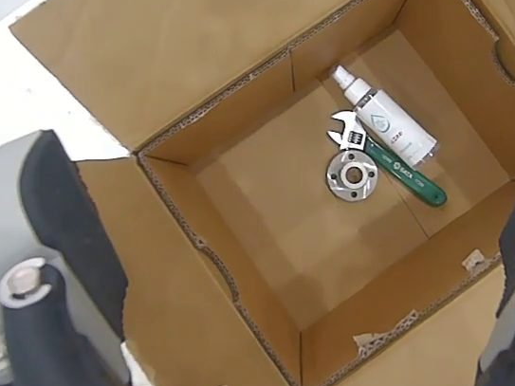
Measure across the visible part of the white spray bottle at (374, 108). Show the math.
True span ≈ 13.8 cm
Opposite edges: (334, 70), (426, 158)
Span in the image = √((426 − 334)² + (158 − 70)²) = 127 px
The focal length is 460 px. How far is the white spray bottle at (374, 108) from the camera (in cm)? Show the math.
Distance = focal length × true span / span in the image = 460 × 13.8 / 127 = 50.0 cm
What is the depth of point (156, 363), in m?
0.249
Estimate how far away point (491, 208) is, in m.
0.471
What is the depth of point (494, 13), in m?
0.364
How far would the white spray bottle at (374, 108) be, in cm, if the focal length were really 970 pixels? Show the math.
Distance = focal length × true span / span in the image = 970 × 13.8 / 127 = 105.4 cm
